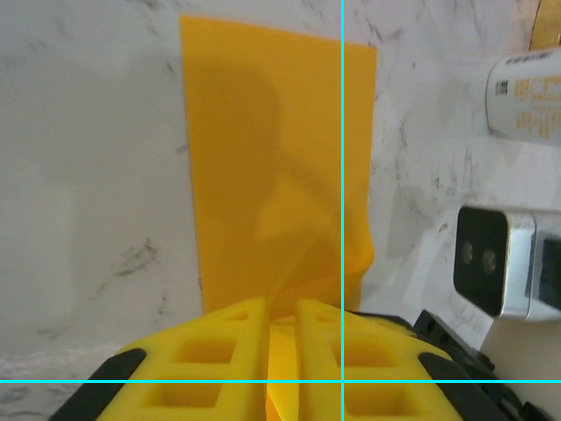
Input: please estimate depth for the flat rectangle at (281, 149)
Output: Roughly 5.2 inches.
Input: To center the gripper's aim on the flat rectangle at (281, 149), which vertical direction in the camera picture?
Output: Up.
